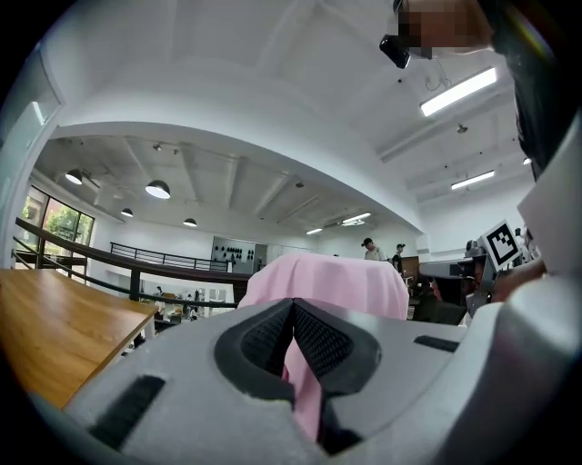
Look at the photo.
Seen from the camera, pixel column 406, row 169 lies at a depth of 3.0m.
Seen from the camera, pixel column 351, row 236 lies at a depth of 6.7m.
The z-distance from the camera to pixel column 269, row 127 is 1.4m.
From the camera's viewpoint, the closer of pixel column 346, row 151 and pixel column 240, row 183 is pixel column 346, row 151.
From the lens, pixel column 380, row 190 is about 2.4m away.
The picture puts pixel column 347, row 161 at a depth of 2.0m.
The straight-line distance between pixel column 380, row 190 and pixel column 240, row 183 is 4.4m.
